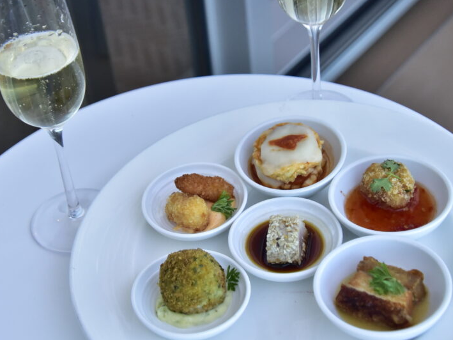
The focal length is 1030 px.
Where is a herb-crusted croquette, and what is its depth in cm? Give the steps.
Location: (191, 282)
Edge pixels: (160, 268), (225, 294)
Size in pixels = √((225 - 160)² + (294 - 268)²) = 70 px
True size ≈ 4.3 cm
Distance from the camera = focal length × true size / size in pixels = 1030 × 4.3 / 70 = 63.3 cm
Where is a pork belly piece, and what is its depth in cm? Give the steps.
Location: (374, 302)
Edge pixels: (339, 290), (411, 316)
Size in pixels = √((411 - 339)² + (316 - 290)²) = 77 px
True size ≈ 4.6 cm
Distance from the camera = focal length × true size / size in pixels = 1030 × 4.6 / 77 = 61.5 cm
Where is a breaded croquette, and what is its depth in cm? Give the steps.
Location: (204, 186)
Edge pixels: (175, 181), (233, 190)
Size in pixels = √((233 - 175)² + (190 - 181)²) = 59 px
True size ≈ 4.1 cm
Distance from the camera = focal length × true size / size in pixels = 1030 × 4.1 / 59 = 71.6 cm
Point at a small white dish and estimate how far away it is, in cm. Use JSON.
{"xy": [419, 176], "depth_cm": 72.1}
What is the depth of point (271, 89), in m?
0.871
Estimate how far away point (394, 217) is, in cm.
70.2
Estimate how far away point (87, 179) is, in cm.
79.3
